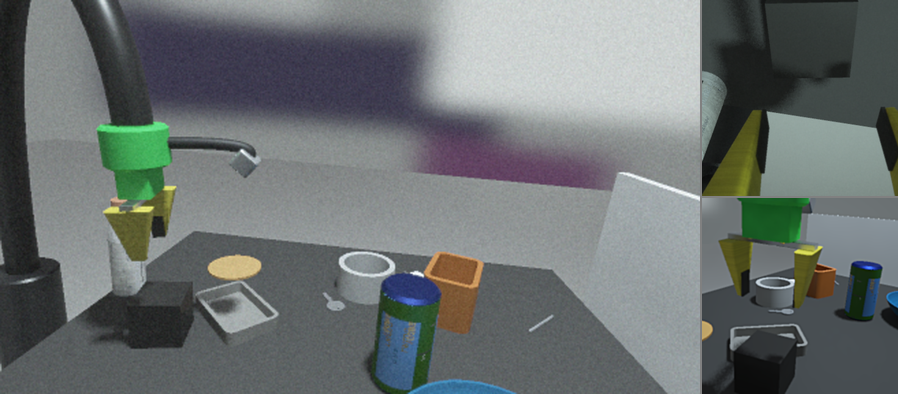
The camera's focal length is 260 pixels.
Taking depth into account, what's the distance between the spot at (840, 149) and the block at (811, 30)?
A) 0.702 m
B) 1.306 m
B
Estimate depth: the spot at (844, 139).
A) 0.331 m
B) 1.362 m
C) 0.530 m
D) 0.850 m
B
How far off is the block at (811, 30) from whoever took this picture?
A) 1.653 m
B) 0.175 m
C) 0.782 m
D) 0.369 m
B
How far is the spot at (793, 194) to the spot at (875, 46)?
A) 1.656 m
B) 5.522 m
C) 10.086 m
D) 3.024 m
A
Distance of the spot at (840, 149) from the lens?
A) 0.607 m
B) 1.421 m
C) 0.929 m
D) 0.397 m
B
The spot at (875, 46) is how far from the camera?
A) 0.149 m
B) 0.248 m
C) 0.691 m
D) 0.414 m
B
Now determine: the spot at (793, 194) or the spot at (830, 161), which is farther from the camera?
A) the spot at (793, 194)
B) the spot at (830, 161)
A
